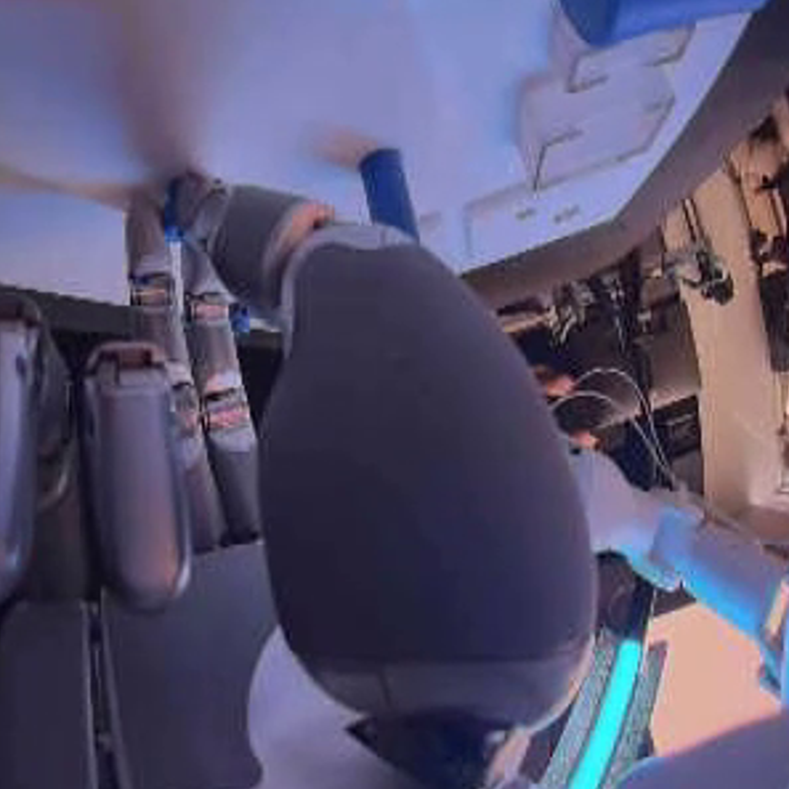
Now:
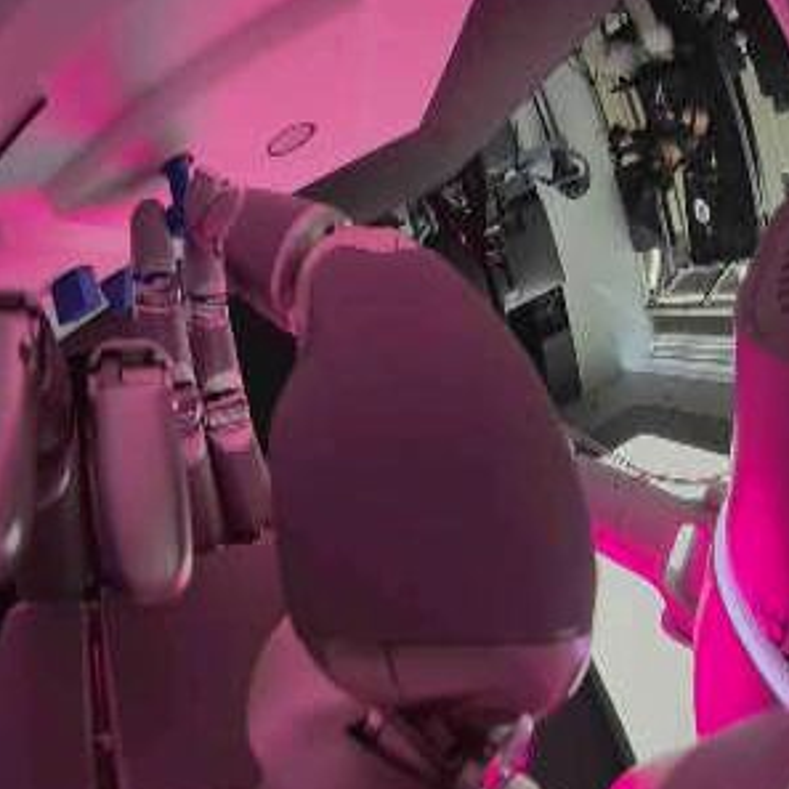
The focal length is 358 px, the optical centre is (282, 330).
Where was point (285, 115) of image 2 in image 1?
[569, 201]
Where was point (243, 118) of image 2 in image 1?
[557, 198]
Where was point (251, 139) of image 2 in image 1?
[551, 209]
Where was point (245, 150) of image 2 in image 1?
[545, 215]
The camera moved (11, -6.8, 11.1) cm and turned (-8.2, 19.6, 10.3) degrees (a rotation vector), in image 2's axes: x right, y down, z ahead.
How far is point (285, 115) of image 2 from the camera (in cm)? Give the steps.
Match in image 1: (569, 201)
Lens distortion: too large to triangulate
Estimated depth ≈ 13.3 cm
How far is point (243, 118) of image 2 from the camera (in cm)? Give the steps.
Match in image 1: (557, 198)
Lens distortion: too large to triangulate
Estimated depth ≈ 12.0 cm
